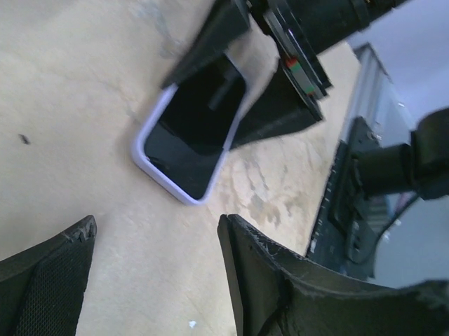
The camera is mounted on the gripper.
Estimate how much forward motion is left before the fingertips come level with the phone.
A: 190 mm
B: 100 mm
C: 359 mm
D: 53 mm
B
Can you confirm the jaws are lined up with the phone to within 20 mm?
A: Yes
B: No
B
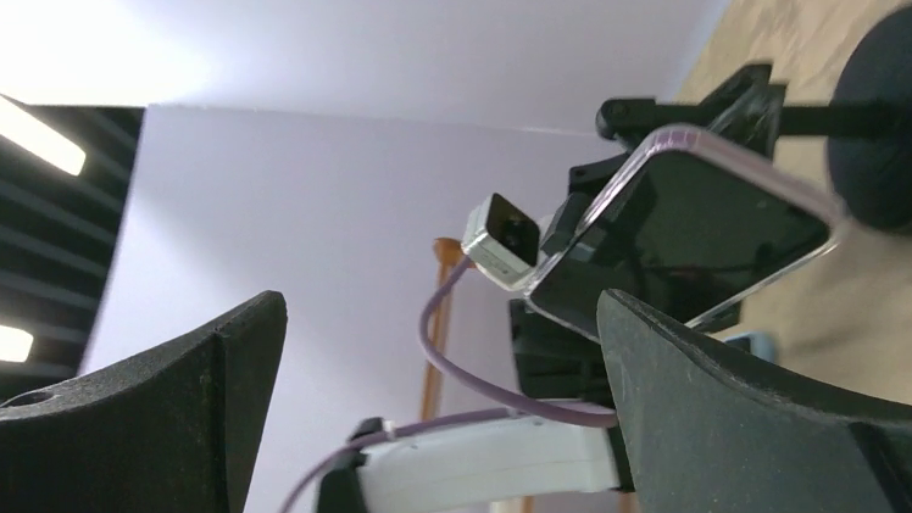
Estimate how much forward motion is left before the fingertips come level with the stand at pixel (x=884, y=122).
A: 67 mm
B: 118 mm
B
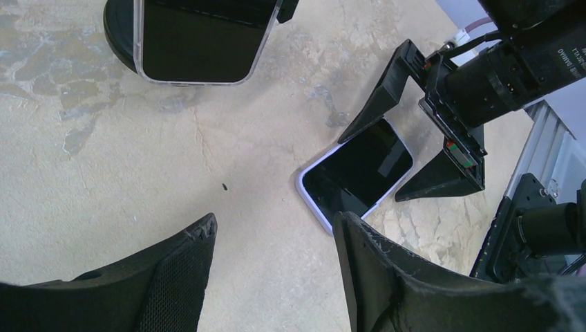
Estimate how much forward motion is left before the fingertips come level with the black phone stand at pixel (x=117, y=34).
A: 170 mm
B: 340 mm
A
